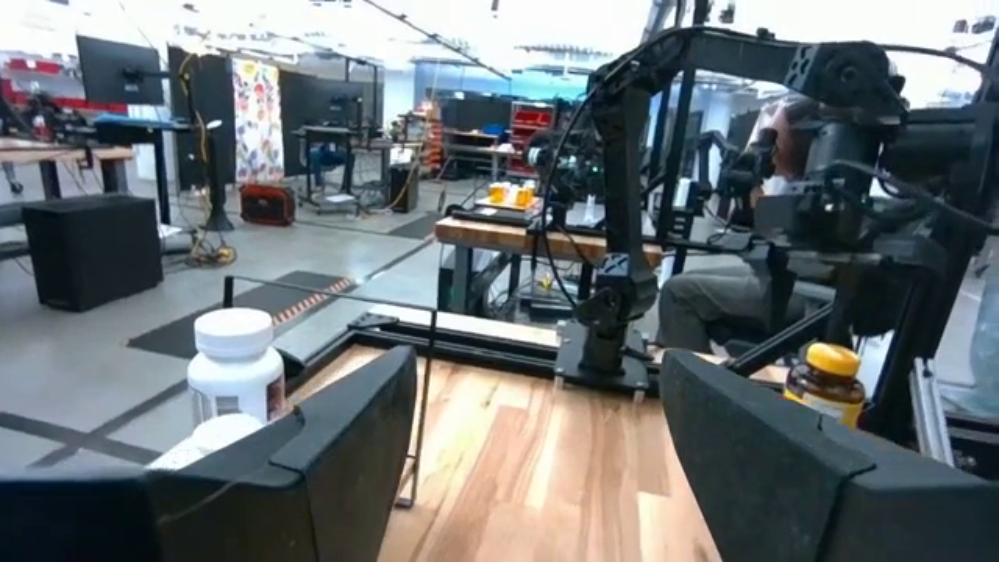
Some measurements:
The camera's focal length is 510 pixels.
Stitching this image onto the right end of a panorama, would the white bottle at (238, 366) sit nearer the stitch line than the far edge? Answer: Yes
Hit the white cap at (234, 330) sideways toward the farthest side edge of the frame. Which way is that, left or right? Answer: Right
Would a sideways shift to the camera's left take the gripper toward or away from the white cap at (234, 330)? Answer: Toward
